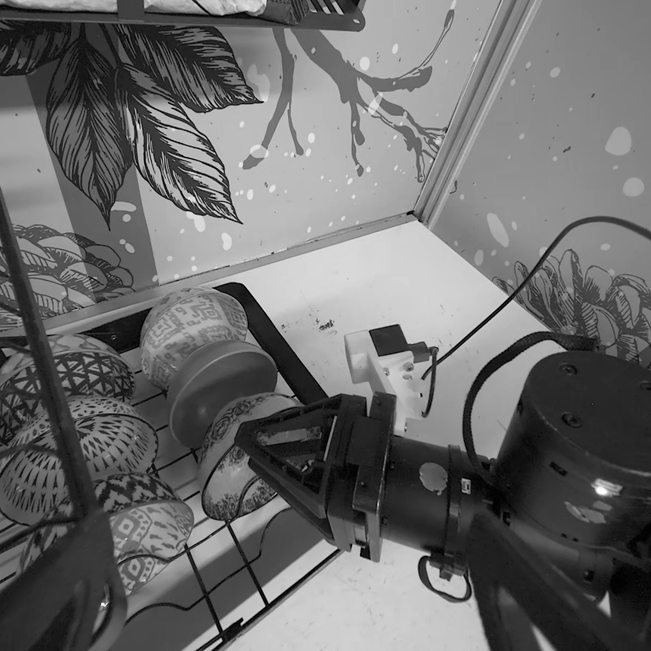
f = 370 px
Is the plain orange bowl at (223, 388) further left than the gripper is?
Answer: yes
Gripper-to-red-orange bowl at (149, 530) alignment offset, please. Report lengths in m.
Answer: left by 0.095 meters, down by 0.151 meters
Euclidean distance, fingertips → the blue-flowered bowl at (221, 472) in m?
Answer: about 0.206 meters
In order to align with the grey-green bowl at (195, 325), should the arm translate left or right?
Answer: left
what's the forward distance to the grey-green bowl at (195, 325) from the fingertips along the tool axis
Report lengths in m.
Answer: about 0.319 meters
